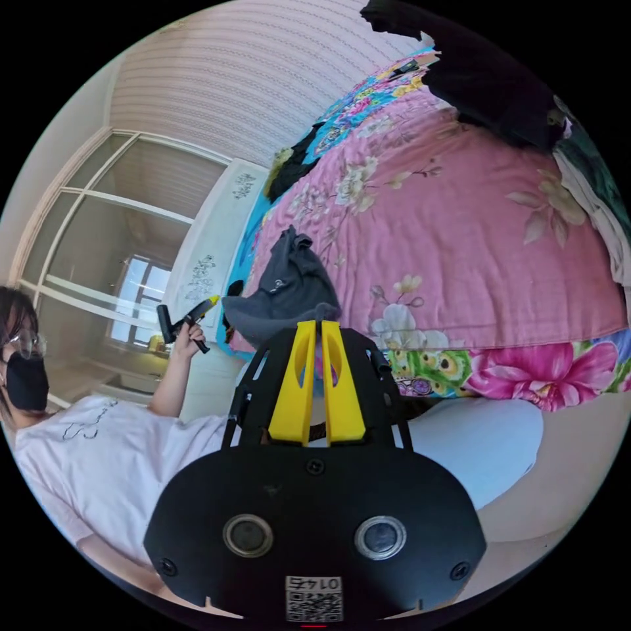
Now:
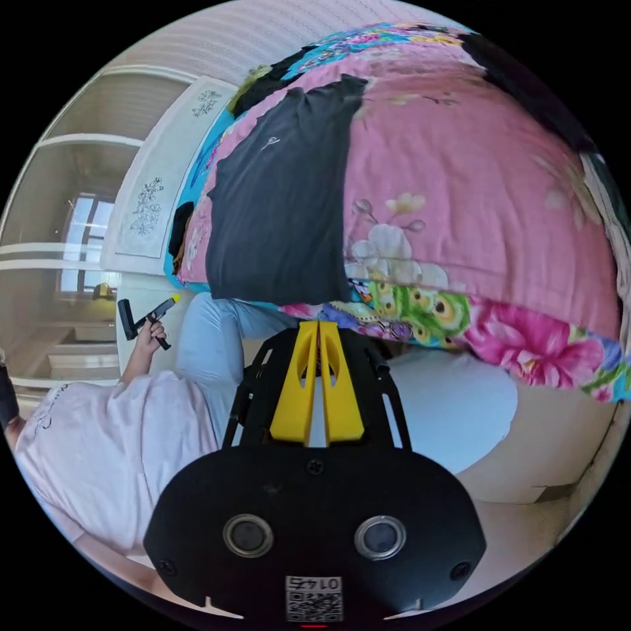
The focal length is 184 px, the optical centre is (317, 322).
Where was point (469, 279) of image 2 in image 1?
[465, 336]
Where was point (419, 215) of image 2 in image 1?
[418, 292]
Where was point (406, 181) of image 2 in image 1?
[406, 264]
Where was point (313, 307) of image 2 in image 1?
hidden
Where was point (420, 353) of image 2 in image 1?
[445, 402]
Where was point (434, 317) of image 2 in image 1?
[441, 372]
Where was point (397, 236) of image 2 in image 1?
[404, 312]
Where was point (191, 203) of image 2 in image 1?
[241, 281]
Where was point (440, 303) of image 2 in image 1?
[444, 361]
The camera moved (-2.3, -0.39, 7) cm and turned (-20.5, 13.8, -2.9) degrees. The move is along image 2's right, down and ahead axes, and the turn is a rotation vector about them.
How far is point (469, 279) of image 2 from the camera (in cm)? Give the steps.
Match in image 1: (465, 336)
Lens distortion: too large to triangulate
Depth by eye ≈ 15.0 cm
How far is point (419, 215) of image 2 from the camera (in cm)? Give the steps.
Match in image 1: (418, 292)
Lens distortion: too large to triangulate
Depth by eye ≈ 16.7 cm
